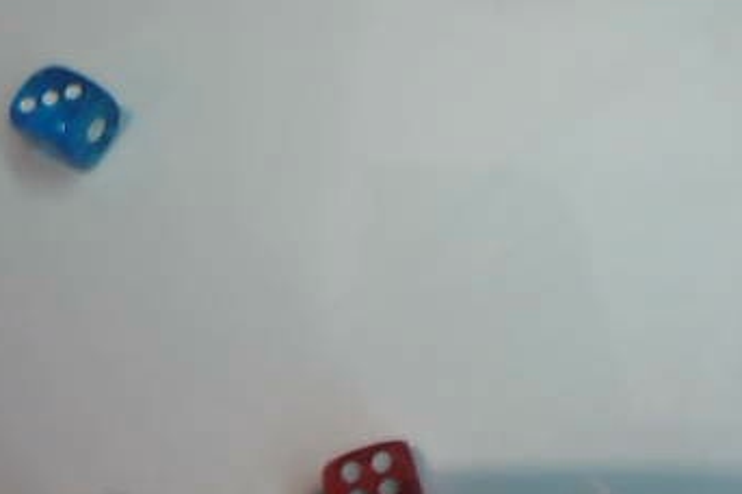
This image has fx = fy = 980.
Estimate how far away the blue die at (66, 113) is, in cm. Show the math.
Physical size ≈ 1.2 cm
Edges: (45, 146), (88, 81)
Apparent size = √((88 - 45)² + (146 - 81)²) = 78 px
Depth = focal length · physical size / apparent size = 980 · 1.2 / 78 = 15.1 cm
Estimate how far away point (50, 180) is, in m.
0.155
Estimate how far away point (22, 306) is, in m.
0.146
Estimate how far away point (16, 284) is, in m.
0.147
